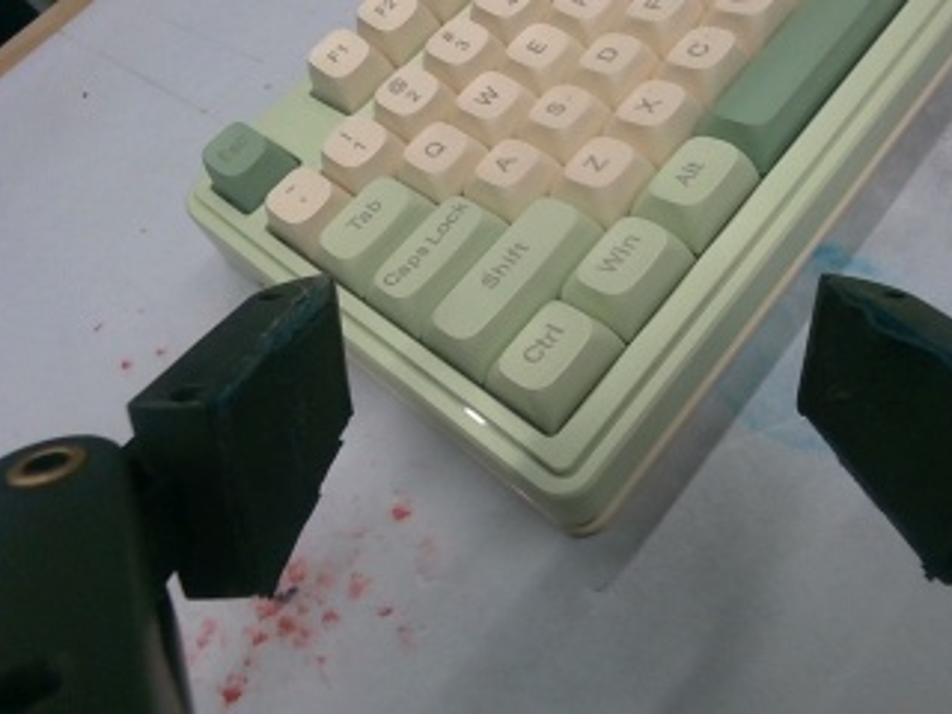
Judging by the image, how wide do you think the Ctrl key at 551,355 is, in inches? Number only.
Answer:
0.8
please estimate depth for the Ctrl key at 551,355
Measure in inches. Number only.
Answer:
4.7
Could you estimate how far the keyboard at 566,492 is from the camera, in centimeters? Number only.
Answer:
11.6
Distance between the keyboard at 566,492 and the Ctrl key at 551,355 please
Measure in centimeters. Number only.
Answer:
2.5
